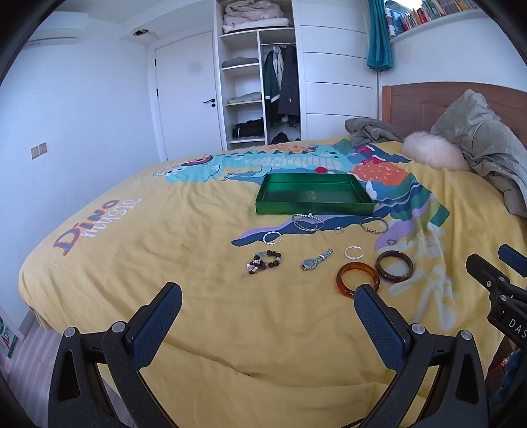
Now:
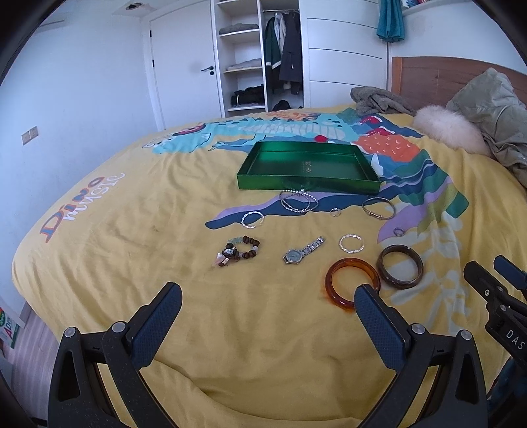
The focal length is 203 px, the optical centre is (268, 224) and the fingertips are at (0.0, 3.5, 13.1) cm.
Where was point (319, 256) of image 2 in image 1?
[329, 263]
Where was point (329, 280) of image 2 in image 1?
[340, 279]
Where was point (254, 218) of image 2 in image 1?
[273, 237]
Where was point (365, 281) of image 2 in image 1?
[366, 281]
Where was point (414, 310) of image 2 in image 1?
[408, 298]
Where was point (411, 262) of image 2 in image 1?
[403, 263]
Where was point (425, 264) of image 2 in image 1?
[414, 263]
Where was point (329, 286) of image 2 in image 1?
[340, 283]
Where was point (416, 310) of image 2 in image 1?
[410, 298]
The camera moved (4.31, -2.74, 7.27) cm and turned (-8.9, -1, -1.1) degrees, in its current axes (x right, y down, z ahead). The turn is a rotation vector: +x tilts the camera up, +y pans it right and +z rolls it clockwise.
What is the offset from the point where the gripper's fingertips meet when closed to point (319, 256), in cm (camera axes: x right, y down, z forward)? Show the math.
In image 1: (329, 263)
Lens distortion: too large to triangulate
Depth ~ 28.2 cm
Right of the camera ~ 7.3 cm
Down from the camera ~ 4.6 cm
Offset = (right, down, depth) - fingertips = (7.3, 4.6, 28.2) - (0.0, 3.5, 13.1) = (7.3, 1.1, 15.1) cm
Is that point where the fingertips would close? no
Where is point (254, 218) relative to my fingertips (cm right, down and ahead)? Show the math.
In image 1: (273, 237)
Lens distortion: small
Corrected for the turn = (273, 237) rotated by (8.9, 1, 1.1) degrees = (277, 206)
Parallax in x = 277 - 254 = 23 px
Pixels from centre = 277 - 268 = 9 px
Depth = (focal length * move right - pixels from centre * move ahead) / parallax = (203 * 4.31 - 9 * 7.27) / 23 = (874.93 - 65.43) / 23 = 809.5 / 23 = 35.2 cm
Right of the camera = (x - centre x) * depth / focal length = (254 - 268) * 35.2 / 203 = -2.4 cm
Down from the camera = (y - centre y) * depth / focal length = (218 - 224) * 35.2 / 203 = -1.0 cm
Offset = (right, down, depth) - fingertips = (-2.4, -1.0, 35.2) - (0.0, 3.5, 13.1) = (-2.4, -4.5, 22.1) cm
Is that point where the fingertips would close? no
